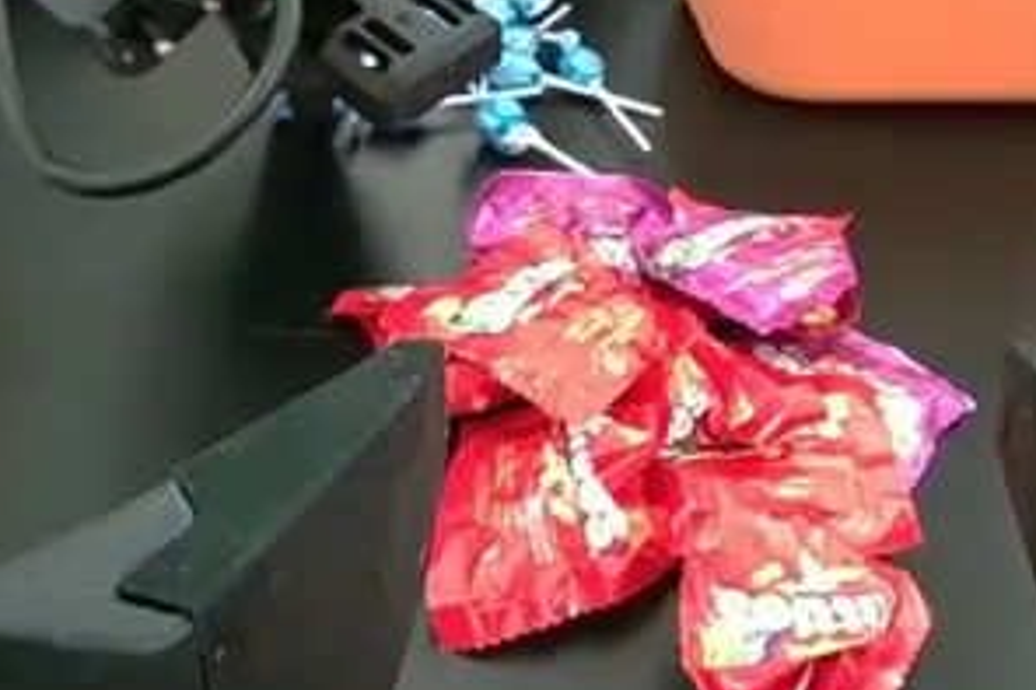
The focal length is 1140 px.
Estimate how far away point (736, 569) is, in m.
0.274
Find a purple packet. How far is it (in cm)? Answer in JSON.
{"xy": [757, 264], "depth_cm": 36.9}
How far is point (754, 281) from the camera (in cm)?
36.2
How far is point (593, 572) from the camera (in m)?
0.283
